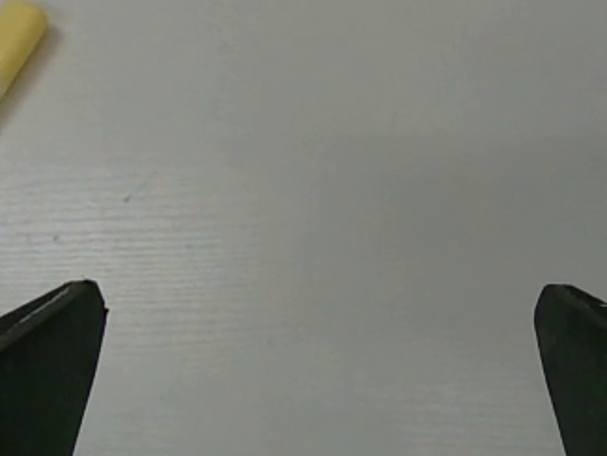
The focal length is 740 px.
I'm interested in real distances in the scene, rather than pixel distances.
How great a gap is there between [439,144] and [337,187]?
2.07 inches

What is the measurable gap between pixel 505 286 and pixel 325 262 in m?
0.079

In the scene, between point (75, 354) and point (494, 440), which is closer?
point (75, 354)

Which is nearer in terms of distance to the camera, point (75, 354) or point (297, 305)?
point (75, 354)

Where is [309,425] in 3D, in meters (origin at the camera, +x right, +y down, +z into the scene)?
(0.002, 0.081, 0.305)

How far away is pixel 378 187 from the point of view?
1.102 feet

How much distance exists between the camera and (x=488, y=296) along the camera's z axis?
0.320m

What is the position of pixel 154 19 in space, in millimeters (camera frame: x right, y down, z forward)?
(-74, -104, 364)

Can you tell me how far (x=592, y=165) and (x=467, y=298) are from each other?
8.8cm

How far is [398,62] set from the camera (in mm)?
355

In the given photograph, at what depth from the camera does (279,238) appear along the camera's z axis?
1.081ft

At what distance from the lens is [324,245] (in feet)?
1.076

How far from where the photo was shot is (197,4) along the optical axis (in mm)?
366

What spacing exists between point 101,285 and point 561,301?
0.767 feet

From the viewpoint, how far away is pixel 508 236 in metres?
0.328

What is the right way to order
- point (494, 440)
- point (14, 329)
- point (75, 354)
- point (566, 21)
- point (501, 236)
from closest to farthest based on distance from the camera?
point (14, 329), point (75, 354), point (494, 440), point (501, 236), point (566, 21)

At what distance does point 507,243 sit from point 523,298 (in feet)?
0.082

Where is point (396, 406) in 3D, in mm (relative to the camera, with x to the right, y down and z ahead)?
(39, 73, 307)

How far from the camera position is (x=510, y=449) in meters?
0.301

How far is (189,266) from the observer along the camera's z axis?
32.6cm

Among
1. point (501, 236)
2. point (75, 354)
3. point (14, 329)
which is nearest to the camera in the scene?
point (14, 329)

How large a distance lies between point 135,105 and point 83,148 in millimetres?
32

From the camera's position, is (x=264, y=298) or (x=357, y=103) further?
(x=357, y=103)
